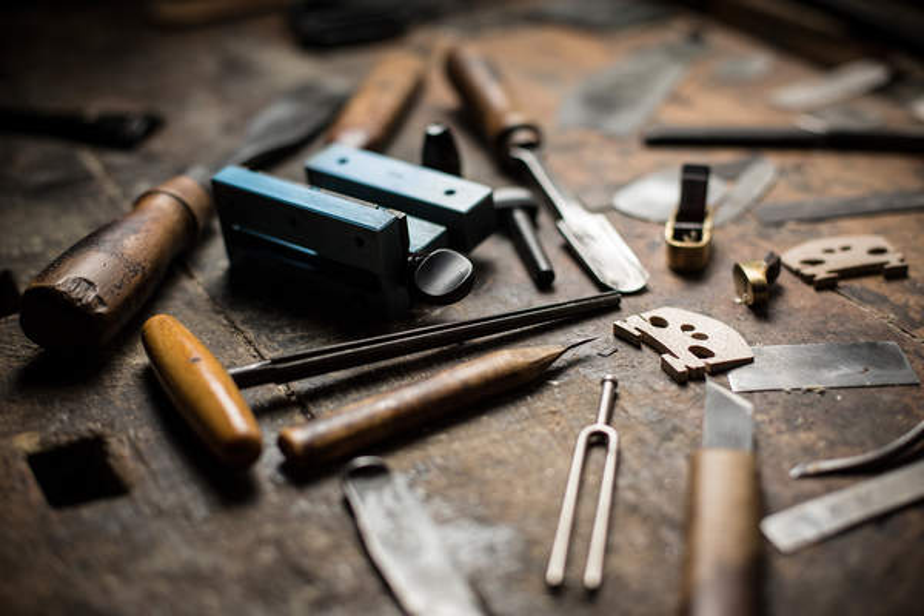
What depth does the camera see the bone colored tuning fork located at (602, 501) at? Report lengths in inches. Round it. 14
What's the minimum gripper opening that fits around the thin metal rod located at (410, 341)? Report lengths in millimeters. 7
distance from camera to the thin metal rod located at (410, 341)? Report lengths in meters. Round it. 0.39
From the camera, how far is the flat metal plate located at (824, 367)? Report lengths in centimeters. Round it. 39
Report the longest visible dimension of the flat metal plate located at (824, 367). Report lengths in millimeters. 60
